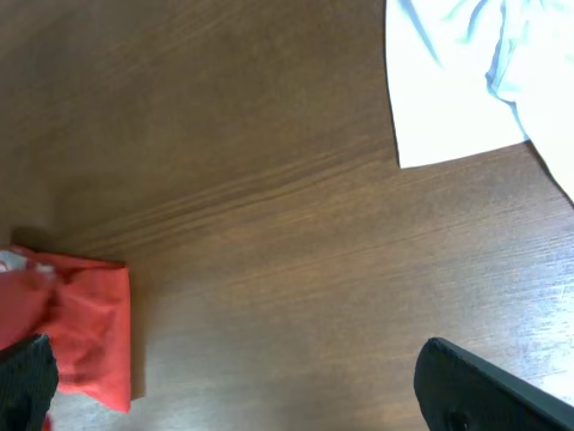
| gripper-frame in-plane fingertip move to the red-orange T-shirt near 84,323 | left: 173 millimeters, down: 223 millimeters |
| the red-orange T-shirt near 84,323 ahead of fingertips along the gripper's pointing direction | 274 millimeters |
